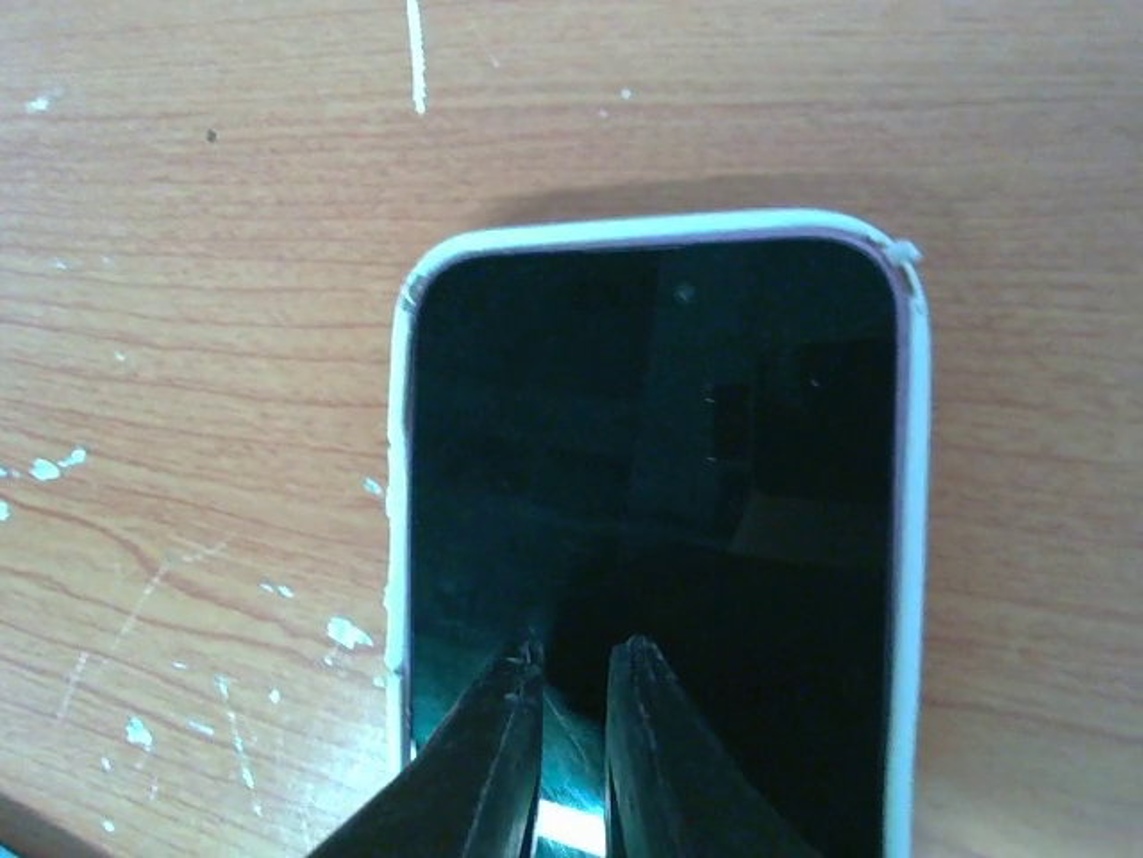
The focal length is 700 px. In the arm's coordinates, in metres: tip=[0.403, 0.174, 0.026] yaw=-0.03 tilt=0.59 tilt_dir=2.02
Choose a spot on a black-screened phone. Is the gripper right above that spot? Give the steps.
Black-screened phone: pixel (715, 501)
Where the gripper would land: (588, 657)
Offset right in the image: about 0.018 m
Offset up in the image: about 0.022 m
Image right, in the arm's axes = (cos(yaw), sin(yaw)) = (cos(-0.03), sin(-0.03)) = (1.000, -0.030)
Image up, in the arm's axes = (-sin(yaw), cos(yaw)) = (0.030, 1.000)
Move = offset right * image right + offset up * image up = 0.018 * (1.000, -0.030) + 0.022 * (0.030, 1.000) = (0.019, 0.021) m
Goal = tip + move = (0.403, 0.174) + (0.019, 0.021) = (0.422, 0.195) m
Distance to move = sqrt(0.019^2 + 0.021^2) = 0.028 m
Lined up (within 0.02 m)? 0.028 >= 0.02, so no
